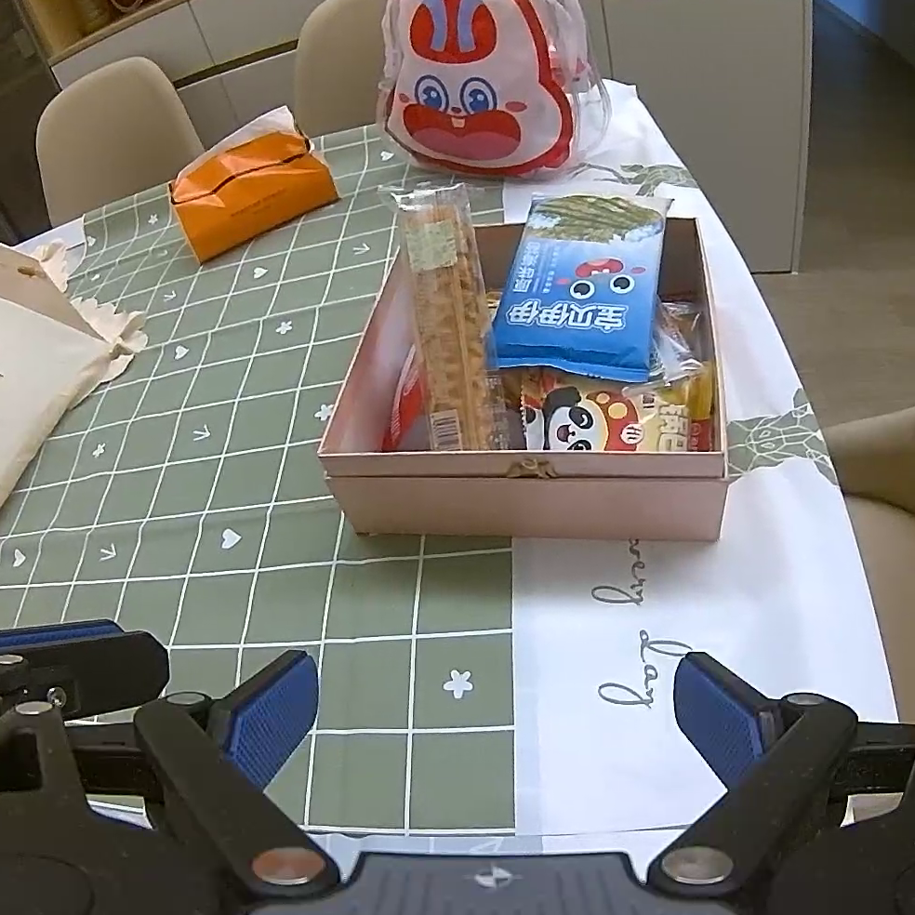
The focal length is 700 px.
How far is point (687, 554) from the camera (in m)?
0.340
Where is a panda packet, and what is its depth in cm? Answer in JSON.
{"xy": [575, 419], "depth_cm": 35.2}
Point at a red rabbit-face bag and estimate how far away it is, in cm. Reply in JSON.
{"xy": [482, 80], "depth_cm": 51.5}
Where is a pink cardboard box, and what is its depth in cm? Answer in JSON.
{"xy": [533, 503], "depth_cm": 33.8}
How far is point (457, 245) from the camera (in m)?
0.347
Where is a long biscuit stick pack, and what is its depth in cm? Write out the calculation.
Pixel: (449, 317)
Opposite edges: (413, 326), (491, 315)
Apparent span = sqrt((491 - 413)^2 + (326 - 315)^2) = 79 px
Real span: about 4.1 cm
Distance = focal length * real span / apparent span = 700 * 4.1 / 79 = 36.3 cm
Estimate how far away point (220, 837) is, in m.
0.058
